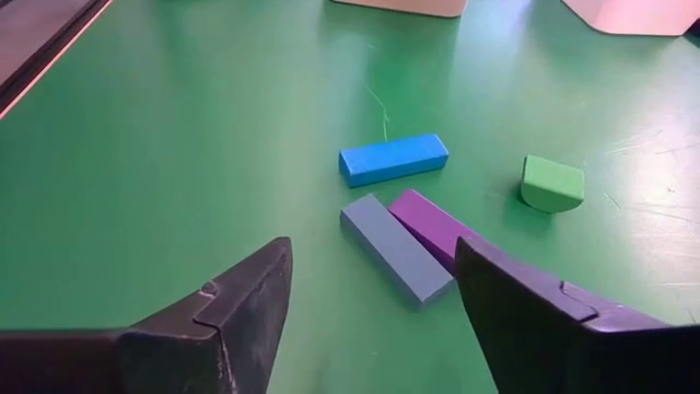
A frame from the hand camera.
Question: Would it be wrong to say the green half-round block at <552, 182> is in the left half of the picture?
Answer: yes

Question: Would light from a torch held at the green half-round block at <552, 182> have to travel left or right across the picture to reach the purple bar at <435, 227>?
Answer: left

